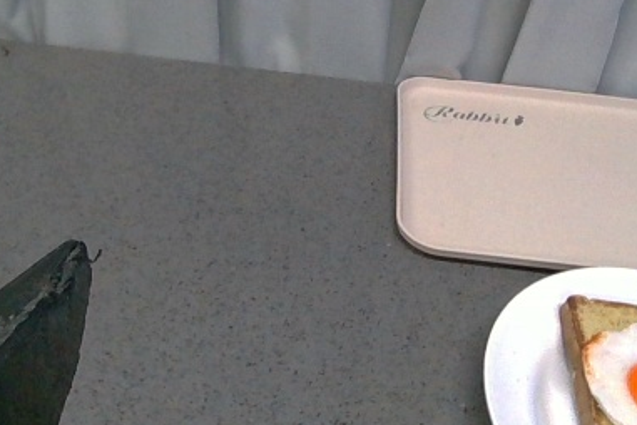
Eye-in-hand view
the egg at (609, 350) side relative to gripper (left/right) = Right.
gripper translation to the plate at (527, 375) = Right by 12 centimeters, then down by 24 centimeters, then forward by 19 centimeters.
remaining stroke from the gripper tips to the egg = 20 centimeters.
